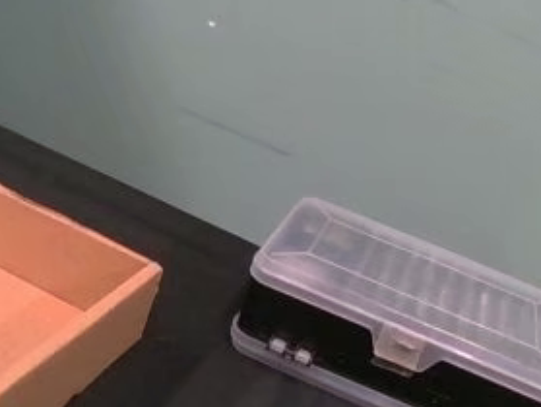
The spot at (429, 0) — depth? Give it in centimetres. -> 63.2 cm
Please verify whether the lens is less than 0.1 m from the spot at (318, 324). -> nope
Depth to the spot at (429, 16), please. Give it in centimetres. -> 63.6 cm
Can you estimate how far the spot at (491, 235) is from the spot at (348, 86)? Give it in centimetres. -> 18.5 cm
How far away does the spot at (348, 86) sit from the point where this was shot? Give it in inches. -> 26.9 in
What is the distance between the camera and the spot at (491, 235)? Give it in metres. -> 0.677 m
